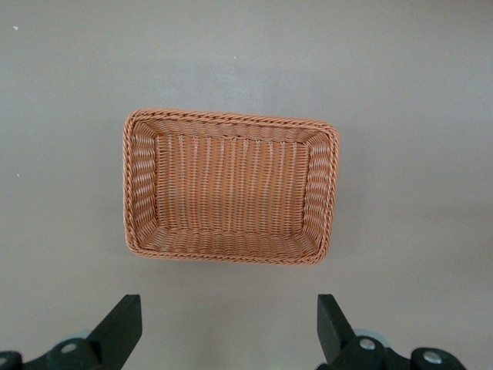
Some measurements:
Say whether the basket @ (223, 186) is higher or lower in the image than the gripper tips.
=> Higher.
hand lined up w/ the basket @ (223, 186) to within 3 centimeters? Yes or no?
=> No
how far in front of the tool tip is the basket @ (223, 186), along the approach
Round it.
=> About 15 inches.
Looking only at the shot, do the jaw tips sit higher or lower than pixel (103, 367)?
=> Higher.
